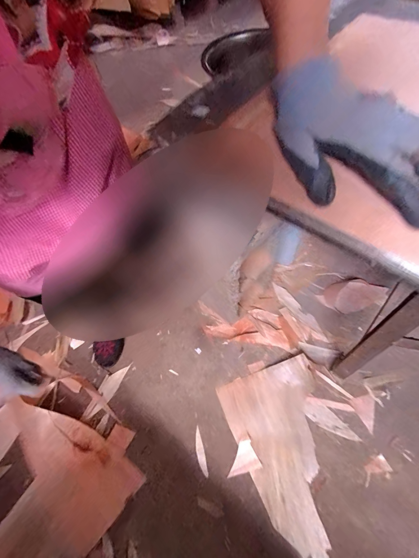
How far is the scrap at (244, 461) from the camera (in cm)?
74.9
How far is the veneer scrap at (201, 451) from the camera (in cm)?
76.4
